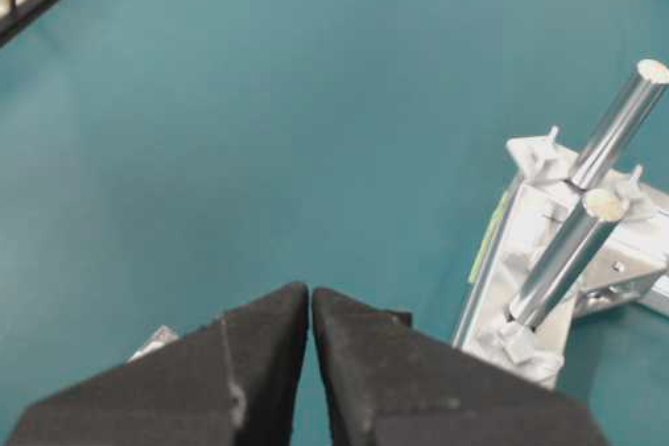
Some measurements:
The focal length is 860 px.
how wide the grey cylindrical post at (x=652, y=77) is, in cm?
approx. 1 centimetre

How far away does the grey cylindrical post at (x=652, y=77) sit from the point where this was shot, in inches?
approx. 10 inches

